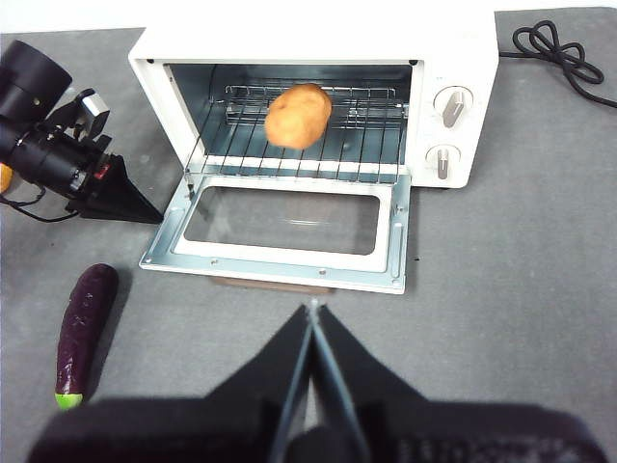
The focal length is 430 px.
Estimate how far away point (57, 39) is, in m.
0.868
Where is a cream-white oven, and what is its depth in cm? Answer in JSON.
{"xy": [318, 42], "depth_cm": 42.0}
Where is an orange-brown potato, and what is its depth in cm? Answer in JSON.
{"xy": [298, 117], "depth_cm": 47.7}
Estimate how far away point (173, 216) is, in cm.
52.6
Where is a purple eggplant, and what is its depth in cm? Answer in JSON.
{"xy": [82, 328], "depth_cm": 45.0}
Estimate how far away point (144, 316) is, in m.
0.495
